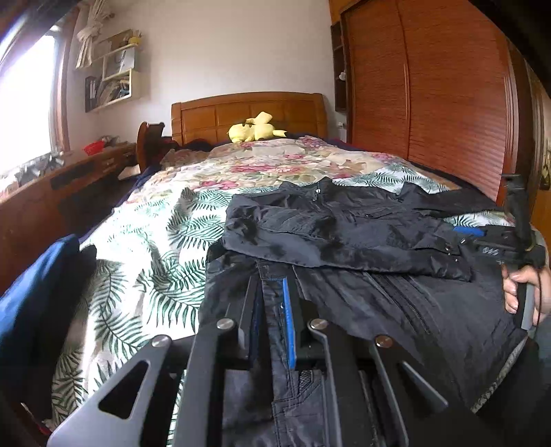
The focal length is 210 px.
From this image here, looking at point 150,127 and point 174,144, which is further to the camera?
point 174,144

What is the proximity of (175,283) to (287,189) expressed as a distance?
0.43 meters

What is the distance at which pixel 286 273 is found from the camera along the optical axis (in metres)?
0.30

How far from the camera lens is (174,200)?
59.1 centimetres

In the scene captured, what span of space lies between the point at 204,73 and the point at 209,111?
42.5 centimetres

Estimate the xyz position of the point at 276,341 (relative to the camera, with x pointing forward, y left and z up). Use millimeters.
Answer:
(187, -2, -111)

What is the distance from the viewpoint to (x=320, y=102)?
180.0 centimetres

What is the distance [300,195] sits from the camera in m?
0.59

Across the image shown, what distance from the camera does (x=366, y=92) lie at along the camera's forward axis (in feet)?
4.15

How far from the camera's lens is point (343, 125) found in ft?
6.47

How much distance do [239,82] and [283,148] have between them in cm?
90.0

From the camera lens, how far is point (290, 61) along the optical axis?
1.60 metres

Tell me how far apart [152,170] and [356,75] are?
1715mm

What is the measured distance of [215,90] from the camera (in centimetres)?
161.8

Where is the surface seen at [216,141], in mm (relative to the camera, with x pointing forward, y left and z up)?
(1717, 508, 776)

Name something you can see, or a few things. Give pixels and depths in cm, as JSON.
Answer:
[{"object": "leaf-print bedspread", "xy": [144, 248], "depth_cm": 38.3}, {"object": "black jacket", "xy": [344, 234], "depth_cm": 40.1}]

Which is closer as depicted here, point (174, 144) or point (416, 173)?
point (416, 173)

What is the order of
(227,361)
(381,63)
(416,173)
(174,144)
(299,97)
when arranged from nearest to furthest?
(227,361), (416,173), (381,63), (174,144), (299,97)
